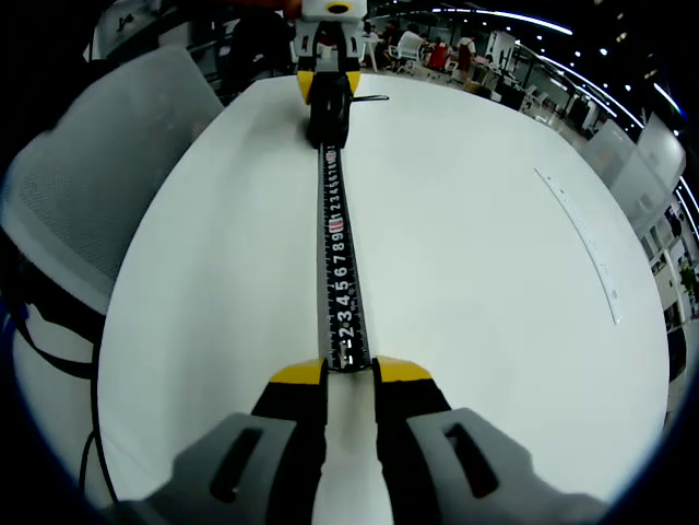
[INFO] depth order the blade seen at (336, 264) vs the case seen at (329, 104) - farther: case
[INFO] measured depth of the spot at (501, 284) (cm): 16.3
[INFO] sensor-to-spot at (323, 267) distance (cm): 15.5
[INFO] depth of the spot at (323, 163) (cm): 21.3
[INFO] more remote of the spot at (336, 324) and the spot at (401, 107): spot at (401, 107)
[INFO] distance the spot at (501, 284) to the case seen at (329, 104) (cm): 24.5
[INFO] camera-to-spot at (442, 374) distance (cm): 12.5
